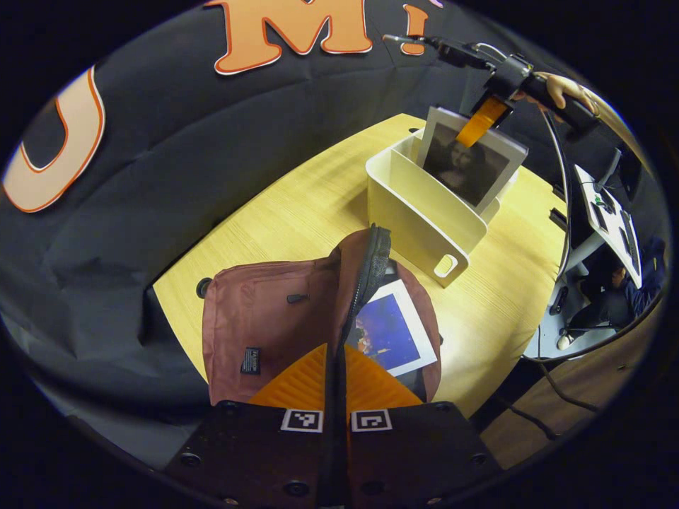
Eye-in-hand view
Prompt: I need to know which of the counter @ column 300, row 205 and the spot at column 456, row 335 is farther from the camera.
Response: the counter @ column 300, row 205

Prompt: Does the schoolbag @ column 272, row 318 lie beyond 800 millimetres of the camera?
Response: nope

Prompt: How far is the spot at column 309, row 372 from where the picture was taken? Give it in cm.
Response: 10.4 centimetres

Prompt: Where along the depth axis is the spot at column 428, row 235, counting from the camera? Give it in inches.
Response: 13.9 inches

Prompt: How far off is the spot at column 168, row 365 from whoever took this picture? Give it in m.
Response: 0.381 metres

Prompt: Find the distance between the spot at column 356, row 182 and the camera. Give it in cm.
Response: 58.6 centimetres

